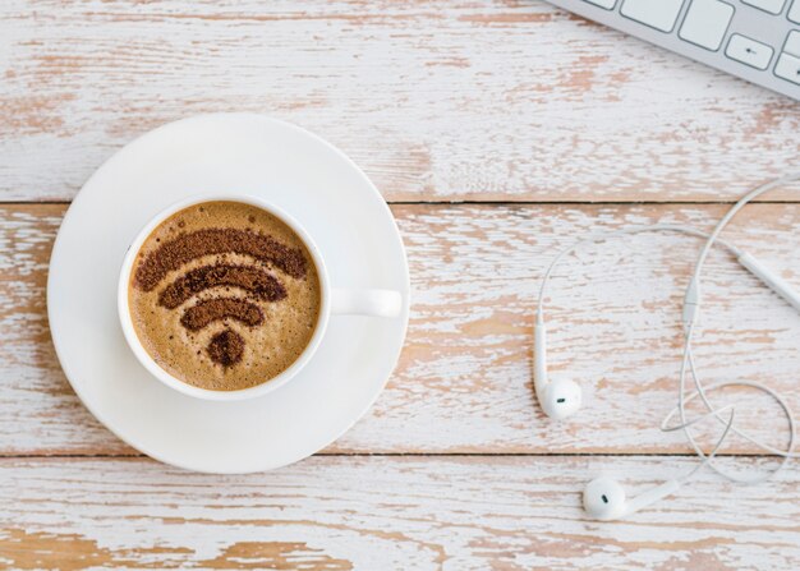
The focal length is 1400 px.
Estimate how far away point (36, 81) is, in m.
0.57
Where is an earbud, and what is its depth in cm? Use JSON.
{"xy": [555, 390], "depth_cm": 55.9}
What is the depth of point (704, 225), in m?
0.58
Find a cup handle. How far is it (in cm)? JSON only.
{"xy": [366, 302], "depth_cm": 50.6}
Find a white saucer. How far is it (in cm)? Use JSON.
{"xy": [277, 183], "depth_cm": 54.3}
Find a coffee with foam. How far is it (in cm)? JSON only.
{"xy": [225, 295], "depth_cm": 52.7}
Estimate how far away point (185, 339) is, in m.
0.53
